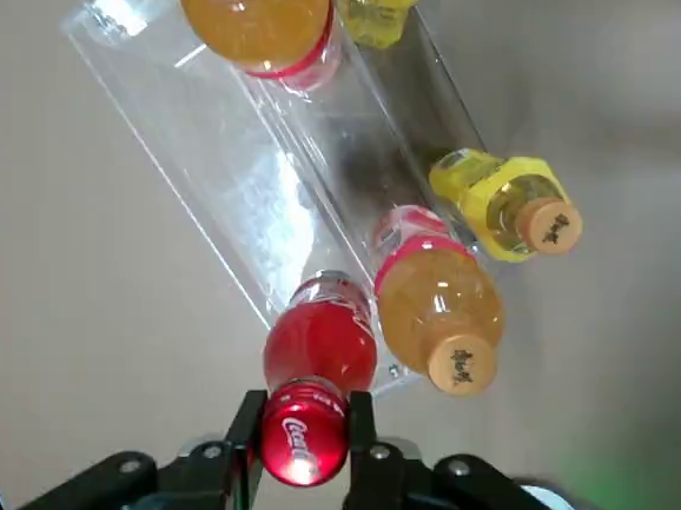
<question>How far off is the orange drink bottle at pixel (441,308) from whoever took this picture? (in cm)</question>
<answer>22.3</answer>
<question>How far does the spot at pixel (239,15) sit from the orange drink bottle at pixel (441,308)? (in cm)</question>
<answer>15.4</answer>
<question>Along the viewing direction, how far away is the spot at pixel (346,302)? (in cm)</question>
<answer>20.4</answer>
